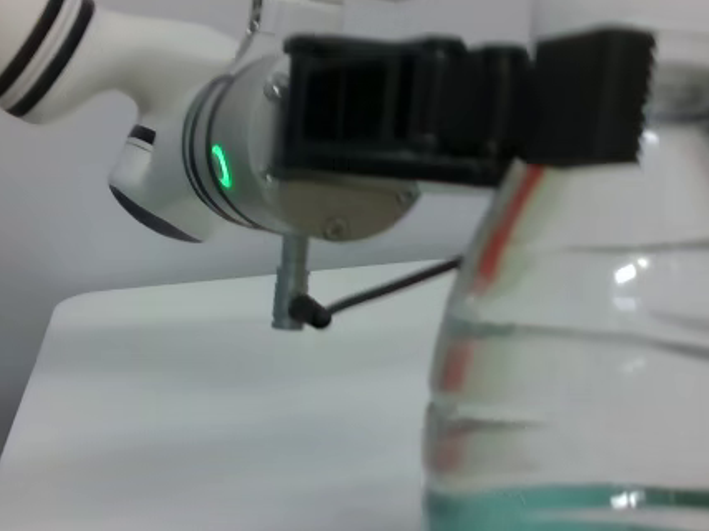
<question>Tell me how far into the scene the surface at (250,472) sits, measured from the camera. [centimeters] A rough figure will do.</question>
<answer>Estimated at 50 centimeters.</answer>
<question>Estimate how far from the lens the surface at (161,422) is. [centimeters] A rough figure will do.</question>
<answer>Around 55 centimeters.</answer>
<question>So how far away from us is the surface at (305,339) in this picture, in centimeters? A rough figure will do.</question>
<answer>That's 65 centimeters.</answer>
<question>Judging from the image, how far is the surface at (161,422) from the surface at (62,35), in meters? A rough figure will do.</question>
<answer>Around 0.26 meters, point to point.</answer>
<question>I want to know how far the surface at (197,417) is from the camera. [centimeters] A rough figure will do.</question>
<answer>56 centimeters, roughly.</answer>
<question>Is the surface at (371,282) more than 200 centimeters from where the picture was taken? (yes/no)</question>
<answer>No.</answer>
